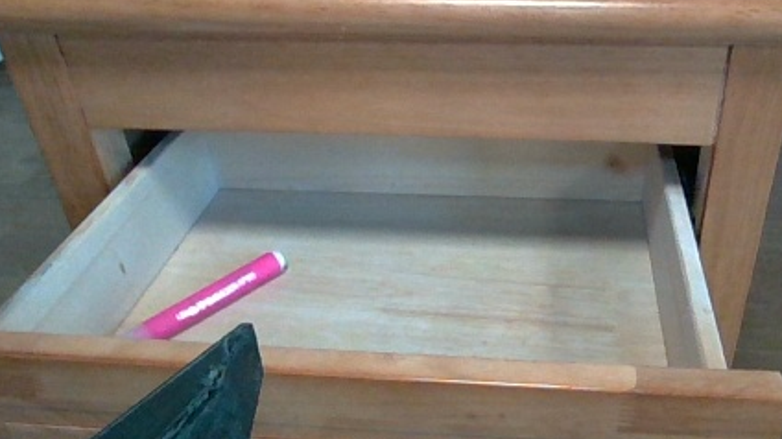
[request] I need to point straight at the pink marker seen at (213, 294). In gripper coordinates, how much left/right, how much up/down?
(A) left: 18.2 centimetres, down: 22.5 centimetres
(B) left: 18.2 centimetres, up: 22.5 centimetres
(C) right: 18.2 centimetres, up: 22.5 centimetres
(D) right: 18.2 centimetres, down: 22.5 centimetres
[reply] A
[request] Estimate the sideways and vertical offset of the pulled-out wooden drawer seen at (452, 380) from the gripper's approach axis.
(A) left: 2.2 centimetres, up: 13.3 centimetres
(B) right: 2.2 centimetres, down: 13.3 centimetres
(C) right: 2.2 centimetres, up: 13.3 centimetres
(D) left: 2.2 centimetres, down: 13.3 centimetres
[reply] D
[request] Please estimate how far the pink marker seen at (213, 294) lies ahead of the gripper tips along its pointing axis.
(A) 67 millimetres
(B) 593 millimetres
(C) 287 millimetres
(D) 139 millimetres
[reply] C
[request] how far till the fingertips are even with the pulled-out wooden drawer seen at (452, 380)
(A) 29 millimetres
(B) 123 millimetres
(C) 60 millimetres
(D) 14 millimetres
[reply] B
